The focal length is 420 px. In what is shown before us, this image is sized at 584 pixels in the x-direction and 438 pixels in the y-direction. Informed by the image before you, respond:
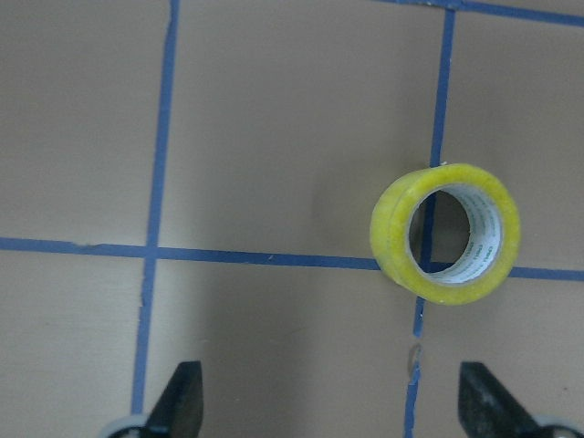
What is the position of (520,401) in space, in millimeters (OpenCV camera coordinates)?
(214, 171, 398)

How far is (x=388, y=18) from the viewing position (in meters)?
0.375

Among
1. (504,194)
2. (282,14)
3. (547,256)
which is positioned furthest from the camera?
(547,256)

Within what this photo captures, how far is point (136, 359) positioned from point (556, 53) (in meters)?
0.469

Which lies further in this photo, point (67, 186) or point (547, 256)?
point (547, 256)

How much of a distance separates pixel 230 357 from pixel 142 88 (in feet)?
0.792

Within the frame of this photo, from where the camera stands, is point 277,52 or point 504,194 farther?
point 277,52

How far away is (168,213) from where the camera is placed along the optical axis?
361 millimetres

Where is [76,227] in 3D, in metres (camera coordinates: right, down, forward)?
(-0.182, 0.006, 0.353)

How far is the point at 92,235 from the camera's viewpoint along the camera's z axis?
355 mm

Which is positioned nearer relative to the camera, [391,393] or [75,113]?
[75,113]

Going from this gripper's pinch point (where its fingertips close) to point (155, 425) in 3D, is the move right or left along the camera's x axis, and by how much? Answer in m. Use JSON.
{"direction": "left", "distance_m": 0.049}

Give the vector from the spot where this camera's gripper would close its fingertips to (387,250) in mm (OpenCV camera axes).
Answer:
(61, -34, 176)

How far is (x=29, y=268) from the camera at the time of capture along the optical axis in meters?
0.351

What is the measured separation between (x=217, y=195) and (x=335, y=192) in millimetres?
103

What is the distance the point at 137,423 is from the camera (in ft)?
1.186

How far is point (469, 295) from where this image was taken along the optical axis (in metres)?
0.340

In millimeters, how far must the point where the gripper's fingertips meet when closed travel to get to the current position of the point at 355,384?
242

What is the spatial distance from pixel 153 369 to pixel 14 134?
0.227 m

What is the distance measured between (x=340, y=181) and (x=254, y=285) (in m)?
0.119

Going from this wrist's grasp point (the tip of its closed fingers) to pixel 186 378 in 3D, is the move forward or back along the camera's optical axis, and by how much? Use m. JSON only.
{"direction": "back", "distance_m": 0.027}

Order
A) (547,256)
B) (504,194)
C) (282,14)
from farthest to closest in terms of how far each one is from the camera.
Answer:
(547,256) > (282,14) > (504,194)

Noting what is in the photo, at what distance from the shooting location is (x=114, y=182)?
356 millimetres

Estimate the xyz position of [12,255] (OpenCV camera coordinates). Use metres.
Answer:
(-0.233, 0.028, 0.349)

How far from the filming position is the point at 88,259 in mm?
355

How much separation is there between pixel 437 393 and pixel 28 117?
430 millimetres

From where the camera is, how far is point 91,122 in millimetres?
353
